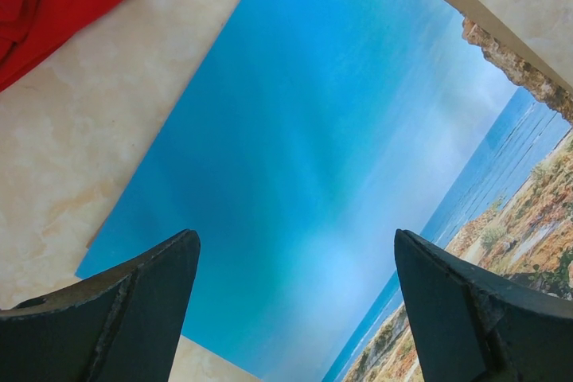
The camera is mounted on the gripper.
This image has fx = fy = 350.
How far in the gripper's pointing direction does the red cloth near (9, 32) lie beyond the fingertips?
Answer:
Something like 0.111 m.
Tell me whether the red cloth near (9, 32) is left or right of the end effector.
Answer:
The red cloth near (9, 32)? left.
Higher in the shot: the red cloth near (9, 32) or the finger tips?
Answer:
The red cloth near (9, 32) is higher in the shot.
